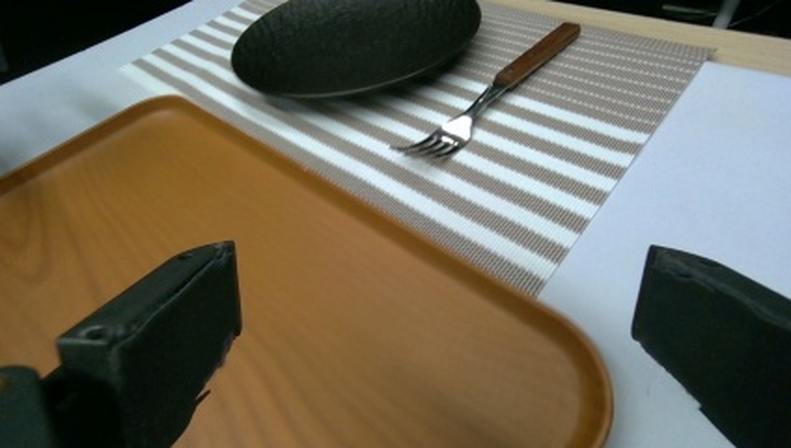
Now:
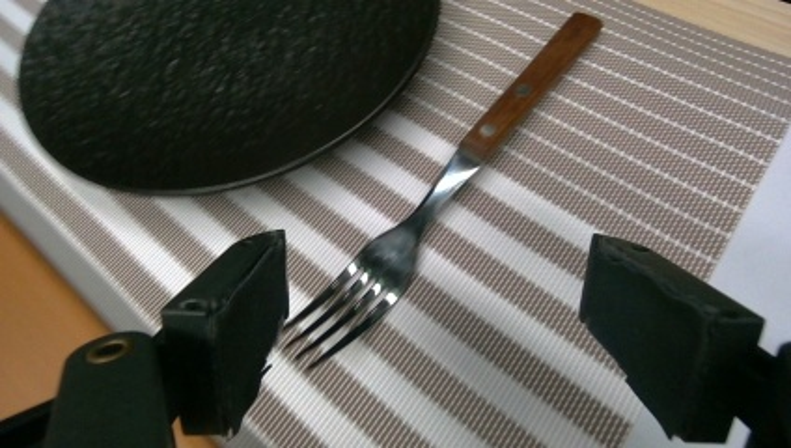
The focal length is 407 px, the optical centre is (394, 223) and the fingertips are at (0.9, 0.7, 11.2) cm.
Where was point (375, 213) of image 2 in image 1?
[440, 115]
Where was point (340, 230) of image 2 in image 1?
[419, 123]
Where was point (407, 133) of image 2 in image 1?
[458, 82]
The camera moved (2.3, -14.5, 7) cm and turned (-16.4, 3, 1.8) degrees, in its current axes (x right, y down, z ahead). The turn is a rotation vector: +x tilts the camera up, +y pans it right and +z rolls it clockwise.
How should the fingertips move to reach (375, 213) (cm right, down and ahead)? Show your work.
Match in image 1: (440, 115)
Lens distortion: small
Corrected for the turn = (440, 115) rotated by (16.4, -3, -1.8) degrees = (417, -24)
Shift in y = -24 - 213 = -237 px
Pixels from centre = -24 - 223 = -247 px
Depth = (focal length * move down - pixels from centre * move ahead) / shift = (407 * (-14.5) - (-247) * 7) / (-237) = (-5901.5 - (-1729)) / (-237) = -4172.5 / (-237) = 17.6 cm
Right of the camera = (x - centre x) * depth / focal length = (375 - 394) * 17.6 / 407 = -0.8 cm
Down from the camera = (y - centre y) * depth / focal length = (213 - 223) * 17.6 / 407 = -0.4 cm
Offset = (right, down, depth) - fingertips = (-0.8, -0.4, 17.6) - (0.9, 0.7, 11.2) = (-1.7, -1.1, 6.4) cm
Would closing now pinch that exact spot? no
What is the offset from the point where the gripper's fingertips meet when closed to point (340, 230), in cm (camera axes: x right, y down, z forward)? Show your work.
Match in image 1: (419, 123)
Lens distortion: small
Corrected for the turn = (419, 123) rotated by (16.4, -3, -1.8) degrees = (394, -14)
Shift in y = -14 - 230 = -244 px
Pixels from centre = -14 - 223 = -237 px
Depth = (focal length * move down - pixels from centre * move ahead) / shift = (407 * (-14.5) - (-237) * 7) / (-244) = (-5901.5 - (-1659)) / (-244) = -4242.5 / (-244) = 17.4 cm
Right of the camera = (x - centre x) * depth / focal length = (340 - 394) * 17.4 / 407 = -2.3 cm
Down from the camera = (y - centre y) * depth / focal length = (230 - 223) * 17.4 / 407 = 0.3 cm
Offset = (right, down, depth) - fingertips = (-2.3, 0.3, 17.4) - (0.9, 0.7, 11.2) = (-3.2, -0.4, 6.2) cm
Would closing now pinch that exact spot? no
